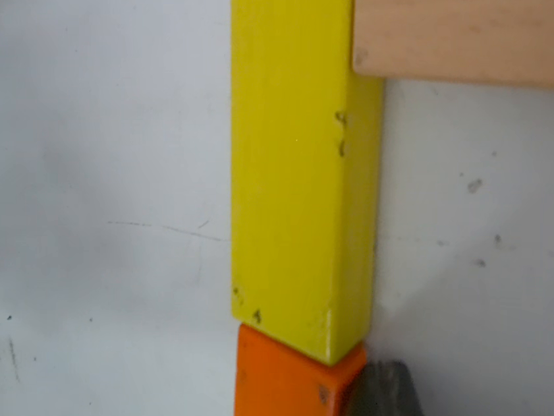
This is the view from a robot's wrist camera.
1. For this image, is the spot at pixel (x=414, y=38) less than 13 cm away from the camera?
Yes.
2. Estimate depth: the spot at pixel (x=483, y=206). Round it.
Depth: 8 cm.
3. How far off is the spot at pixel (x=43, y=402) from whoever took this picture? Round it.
24 cm.
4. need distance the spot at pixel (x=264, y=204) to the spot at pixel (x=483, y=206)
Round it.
4 cm or so.
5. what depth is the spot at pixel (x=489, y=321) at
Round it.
Roughly 8 cm from the viewpoint.
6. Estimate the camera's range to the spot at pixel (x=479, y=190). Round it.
Roughly 8 cm.
